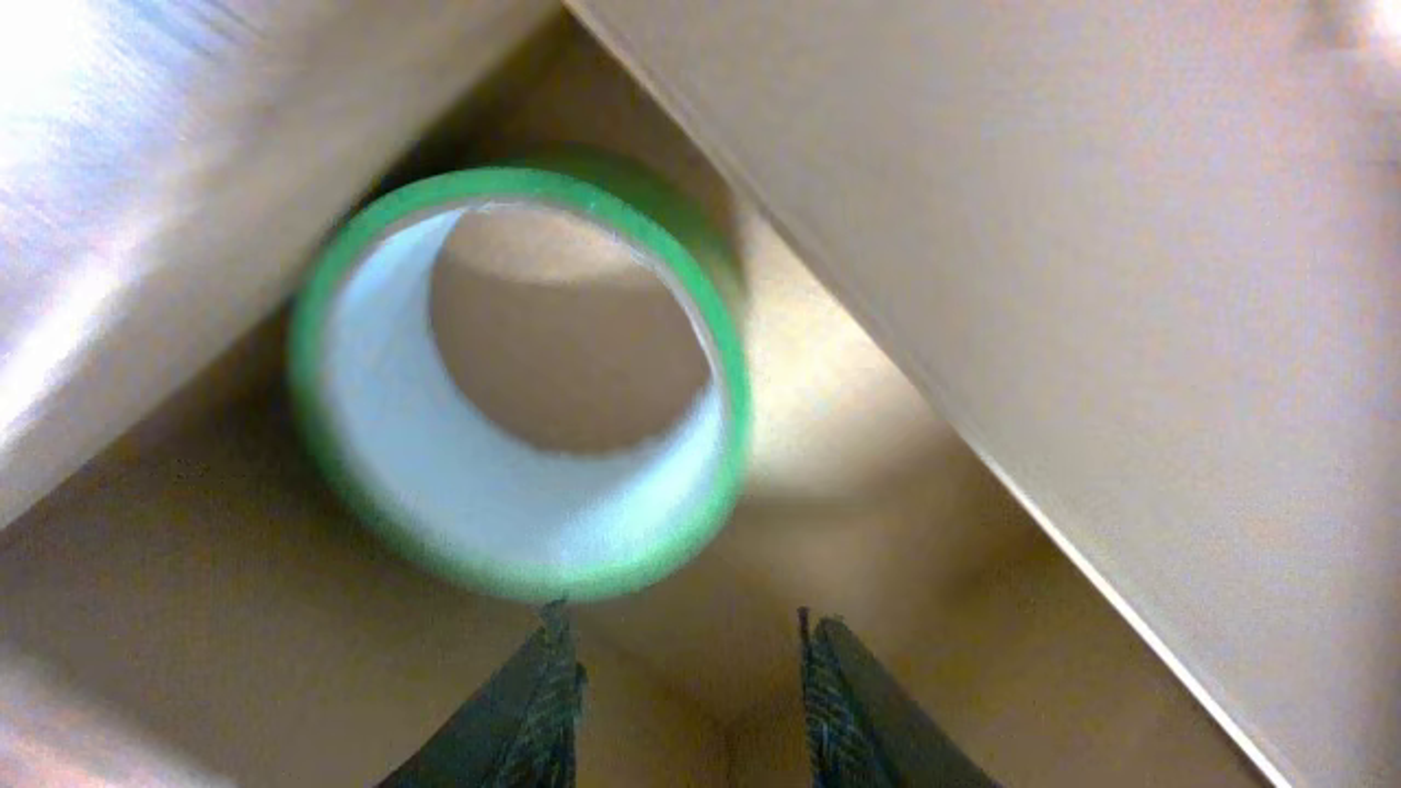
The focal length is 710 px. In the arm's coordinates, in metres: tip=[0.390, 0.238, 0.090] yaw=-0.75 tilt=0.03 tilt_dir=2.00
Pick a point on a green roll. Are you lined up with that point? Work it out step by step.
Green roll: at (537, 524)
Going straight down, the gripper lands at: (706, 378)
Error right in the picture ≈ -0.040 m
Error up in the picture ≈ -0.030 m
Picture right, in the arm's axes = (cos(yaw), sin(yaw)) = (cos(-0.75), sin(-0.75)) = (0.732, -0.682)
Picture up, in the arm's axes = (-sin(yaw), cos(yaw)) = (0.682, 0.732)
Move = error right × picture right + error up × picture up = -0.040 × (0.732, -0.682) + (-0.030) × (0.682, 0.732) = (-0.050, 0.005) m
New position = tip + move = (0.390, 0.238) + (-0.050, 0.005) = (0.340, 0.243) m
Distance to move = √((-0.050)² + 0.005²) = 0.050 m
Lined up (within 0.02 m)? 0.050 ≥ 0.02, so no
